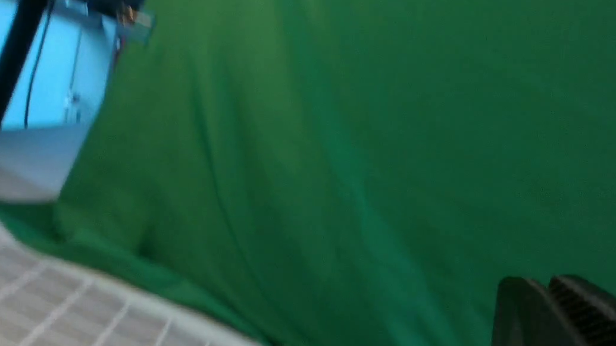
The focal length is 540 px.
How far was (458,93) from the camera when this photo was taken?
2.163 feet

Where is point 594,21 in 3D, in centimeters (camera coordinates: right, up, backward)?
(35.1, 18.6, -65.0)

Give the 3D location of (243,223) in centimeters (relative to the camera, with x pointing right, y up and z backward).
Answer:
(-8.0, -6.3, -66.4)

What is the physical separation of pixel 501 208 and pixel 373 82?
0.228 metres

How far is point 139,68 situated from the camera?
25.49 inches

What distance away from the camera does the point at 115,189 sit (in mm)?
660

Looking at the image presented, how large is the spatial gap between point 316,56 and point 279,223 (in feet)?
0.686

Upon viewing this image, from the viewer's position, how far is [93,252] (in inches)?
24.44

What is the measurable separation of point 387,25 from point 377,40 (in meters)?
0.021

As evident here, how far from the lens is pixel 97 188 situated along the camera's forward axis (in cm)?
65.9

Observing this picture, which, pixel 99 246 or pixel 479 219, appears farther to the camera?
pixel 479 219

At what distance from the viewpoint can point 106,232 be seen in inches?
25.59

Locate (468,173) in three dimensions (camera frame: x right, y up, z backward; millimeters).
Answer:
(202, -1, -668)

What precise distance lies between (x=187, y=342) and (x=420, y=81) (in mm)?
404

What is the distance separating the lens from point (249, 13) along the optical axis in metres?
0.646

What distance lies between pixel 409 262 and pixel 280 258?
0.536ft

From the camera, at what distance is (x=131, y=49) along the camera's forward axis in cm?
64.5

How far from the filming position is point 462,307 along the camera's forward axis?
680 mm

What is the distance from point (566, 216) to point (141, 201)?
53.3 cm
